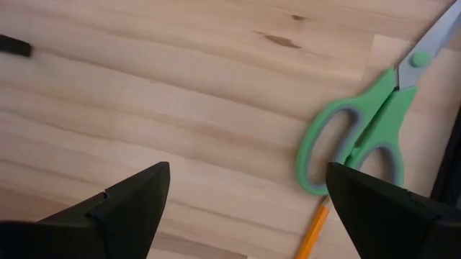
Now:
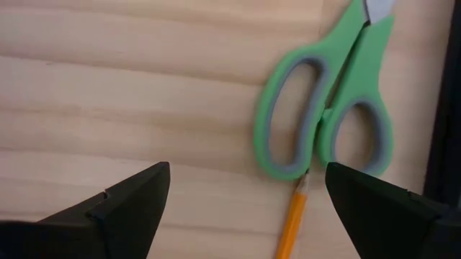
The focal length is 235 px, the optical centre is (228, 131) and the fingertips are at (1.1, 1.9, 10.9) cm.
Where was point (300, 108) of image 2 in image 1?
[335, 143]
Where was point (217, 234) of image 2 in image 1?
[254, 227]
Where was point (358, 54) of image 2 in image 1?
[386, 110]
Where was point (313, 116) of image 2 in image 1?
[344, 151]
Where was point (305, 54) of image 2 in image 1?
[345, 105]
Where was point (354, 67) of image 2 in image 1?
[381, 120]
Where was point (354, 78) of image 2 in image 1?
[380, 128]
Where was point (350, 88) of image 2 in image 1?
[376, 135]
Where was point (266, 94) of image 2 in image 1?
[311, 130]
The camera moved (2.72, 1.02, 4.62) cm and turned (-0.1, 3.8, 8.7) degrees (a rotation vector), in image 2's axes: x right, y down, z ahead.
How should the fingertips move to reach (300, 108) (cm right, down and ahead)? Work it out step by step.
Same point in image 1: (335, 143)
Lens distortion: small
Corrected for the turn = (335, 143) rotated by (0.1, -3.8, -8.7) degrees = (317, 128)
Disparity in y = 128 − 108 = 20 px
Pixels from centre = 128 − 131 = -3 px
Depth = (focal length × move down − pixels from centre × move ahead) ÷ disparity = (235 × 1.02 − (-3) × 4.62) ÷ 20 = (239.7 − (-13.86)) ÷ 20 = 253.56 ÷ 20 = 12.7 cm
Right of the camera = (x − centre x) × depth ÷ focal length = (300 − 228) × 12.7 ÷ 235 = 3.9 cm
Down from the camera = (y − centre y) × depth ÷ focal length = (108 − 131) × 12.7 ÷ 235 = -1.2 cm
Offset = (right, down, depth) − fingertips = (3.9, -1.2, 12.7) − (1.1, 1.9, 10.9) = (2.8, -3.1, 1.8) cm
Would the fingertips close on that exact spot? no
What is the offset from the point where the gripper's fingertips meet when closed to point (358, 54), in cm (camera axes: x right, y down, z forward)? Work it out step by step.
Same point in image 1: (386, 110)
Lens distortion: small
Corrected for the turn = (386, 110) rotated by (0.1, -3.8, -8.7) degrees = (360, 89)
Disparity in y = 89 − 54 = 35 px
Pixels from centre = 89 − 131 = -42 px
Depth = (focal length × move down − pixels from centre × move ahead) ÷ disparity = (235 × 1.02 − (-42) × 4.62) ÷ 35 = (239.7 − (-194.04)) ÷ 35 = 433.74 ÷ 35 = 12.4 cm
Right of the camera = (x − centre x) × depth ÷ focal length = (358 − 228) × 12.4 ÷ 235 = 6.9 cm
Down from the camera = (y − centre y) × depth ÷ focal length = (54 − 131) × 12.4 ÷ 235 = -4.1 cm
Offset = (right, down, depth) − fingertips = (6.9, -4.1, 12.4) − (1.1, 1.9, 10.9) = (5.8, -6.0, 1.5) cm
Would the fingertips close on that exact spot? no
